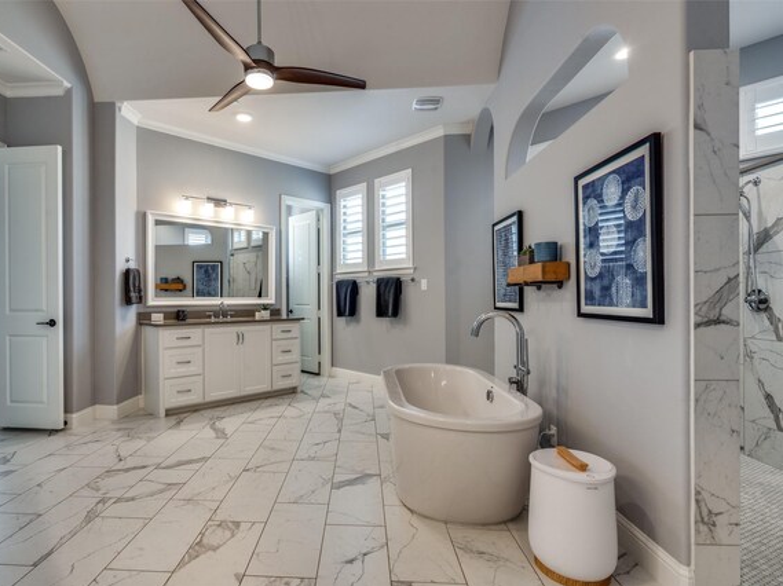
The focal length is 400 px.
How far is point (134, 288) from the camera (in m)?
3.700
